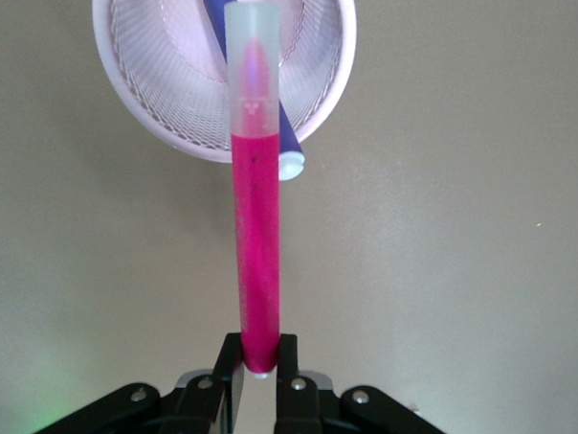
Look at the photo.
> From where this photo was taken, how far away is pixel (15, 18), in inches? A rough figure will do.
Somewhere near 8 in.
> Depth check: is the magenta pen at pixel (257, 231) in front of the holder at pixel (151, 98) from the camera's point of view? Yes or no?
yes
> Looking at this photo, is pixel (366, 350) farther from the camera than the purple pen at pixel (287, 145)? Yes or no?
yes
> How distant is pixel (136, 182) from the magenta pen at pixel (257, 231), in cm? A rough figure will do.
~18 cm
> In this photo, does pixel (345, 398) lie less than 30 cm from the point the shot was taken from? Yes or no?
yes
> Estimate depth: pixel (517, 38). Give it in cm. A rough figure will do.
I'd say 24 cm.
